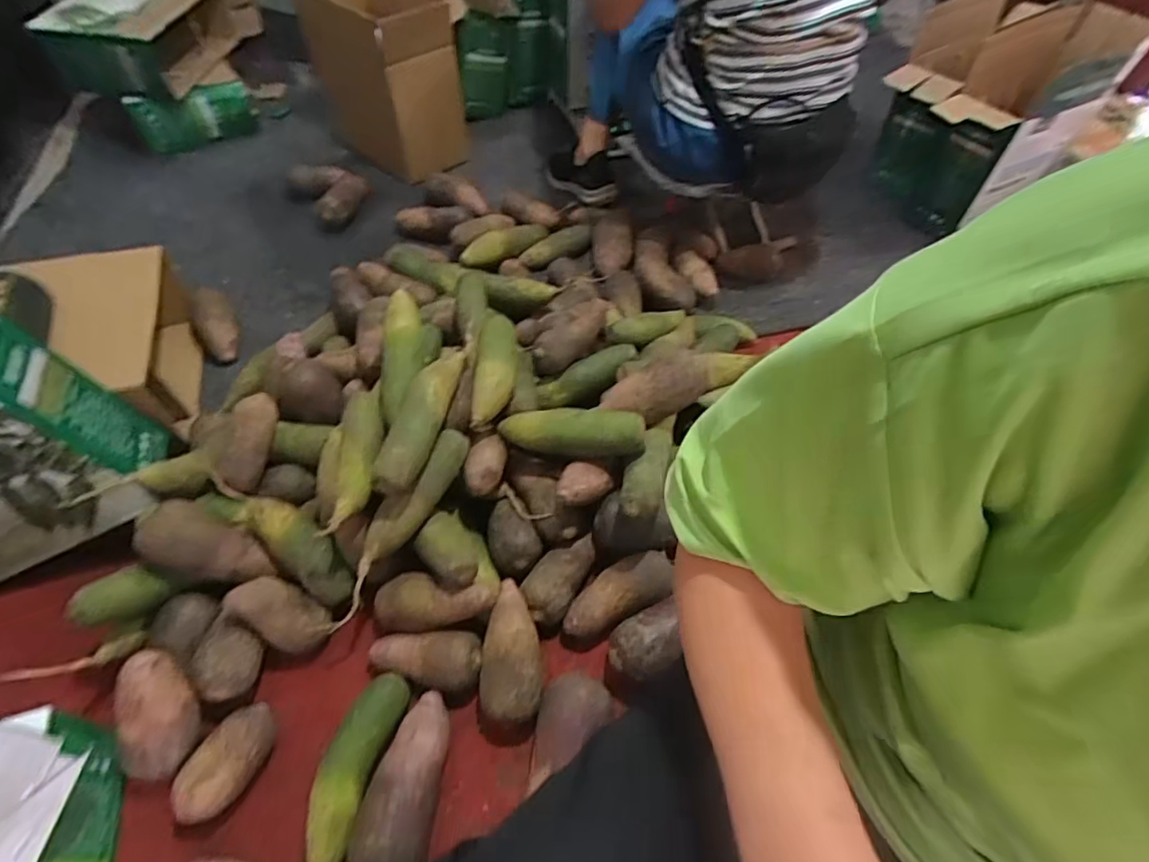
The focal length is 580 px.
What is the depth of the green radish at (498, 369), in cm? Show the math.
Edges: (491, 310), (478, 430)
True span ≈ 16.6 cm
Span in the image = √((491 - 478)² + (430 - 310)²) = 121 px
Depth = focal length · true span / span in the image = 580 · 16.6 / 121 = 79.6 cm
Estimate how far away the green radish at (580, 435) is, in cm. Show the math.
Edges: (497, 432), (645, 432)
True span ≈ 19.2 cm
Span in the image = 645 - 497 = 148 px
Depth = focal length · true span / span in the image = 580 · 19.2 / 148 = 75.2 cm
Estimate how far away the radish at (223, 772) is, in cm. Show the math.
Edges: (272, 710), (175, 821)
True span ≈ 16.0 cm
Span in the image = √((272 - 175)² + (821 - 710)²) = 147 px
Depth = focal length · true span / span in the image = 580 · 16.0 / 147 = 63.1 cm
